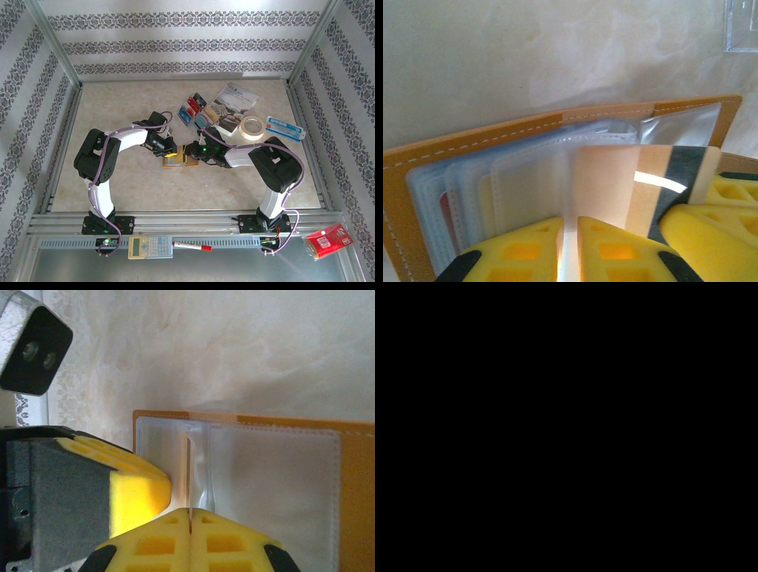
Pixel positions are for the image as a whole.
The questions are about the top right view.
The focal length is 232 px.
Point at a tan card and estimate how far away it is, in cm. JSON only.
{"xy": [647, 176], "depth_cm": 8.8}
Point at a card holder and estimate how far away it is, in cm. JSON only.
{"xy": [471, 141], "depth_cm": 6.3}
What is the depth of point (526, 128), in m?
0.074
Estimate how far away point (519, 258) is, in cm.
7.0
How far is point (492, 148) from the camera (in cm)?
6.7
